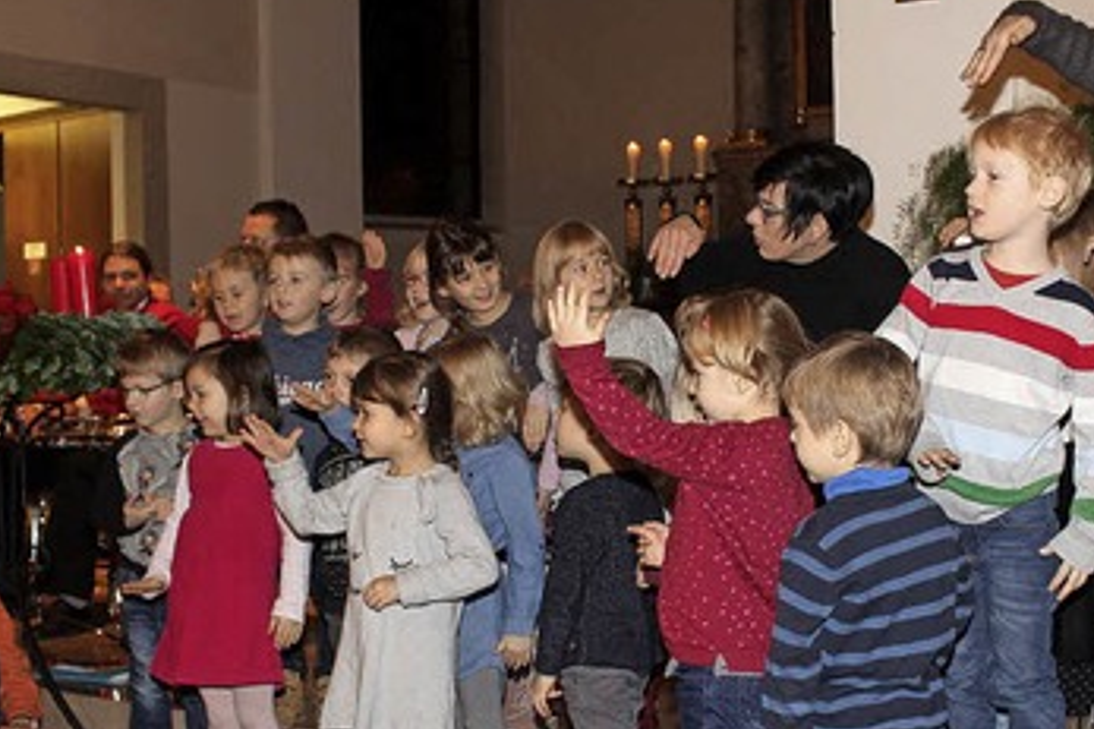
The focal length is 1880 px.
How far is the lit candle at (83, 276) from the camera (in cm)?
557.4
